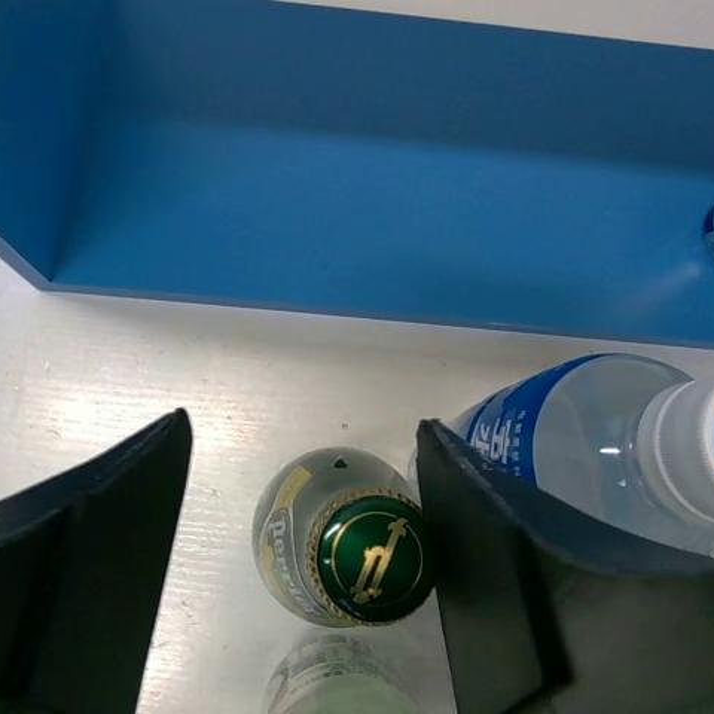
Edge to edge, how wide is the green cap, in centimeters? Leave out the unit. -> 2.5
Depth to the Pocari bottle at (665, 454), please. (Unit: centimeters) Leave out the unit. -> 11.7
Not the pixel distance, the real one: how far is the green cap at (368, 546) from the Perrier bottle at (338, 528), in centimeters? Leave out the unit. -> 0.7
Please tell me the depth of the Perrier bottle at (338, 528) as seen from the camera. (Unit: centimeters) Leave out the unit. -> 11.8
